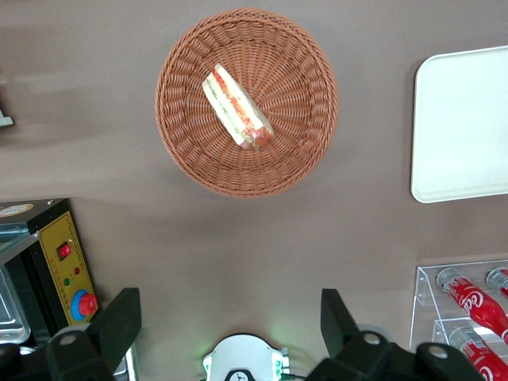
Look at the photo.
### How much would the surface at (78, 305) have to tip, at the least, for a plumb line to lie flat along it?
5°

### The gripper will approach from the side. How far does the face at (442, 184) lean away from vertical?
90°

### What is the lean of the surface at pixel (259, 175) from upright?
37°

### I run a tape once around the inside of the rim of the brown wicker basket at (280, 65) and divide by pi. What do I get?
273 millimetres

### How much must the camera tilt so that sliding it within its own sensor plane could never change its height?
19°

